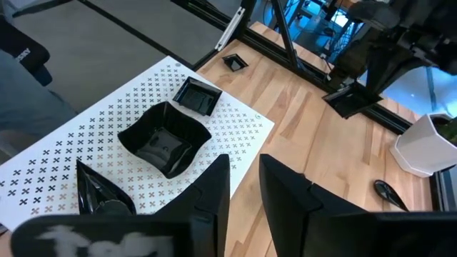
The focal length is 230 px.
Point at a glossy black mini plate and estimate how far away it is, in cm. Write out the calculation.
Position in the image: (197, 96)
Edge pixels: (180, 88), (216, 104)
Apparent size = √((216 - 180)² + (104 - 88)²) = 39 px
True size ≈ 6.2 cm
Distance from the camera = focal length · true size / apparent size = 230 · 6.2 / 39 = 36.6 cm
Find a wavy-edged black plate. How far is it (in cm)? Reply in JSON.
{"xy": [164, 138], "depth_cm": 31.7}
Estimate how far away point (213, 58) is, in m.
0.712
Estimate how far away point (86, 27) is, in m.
1.935
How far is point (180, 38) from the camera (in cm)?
219.7
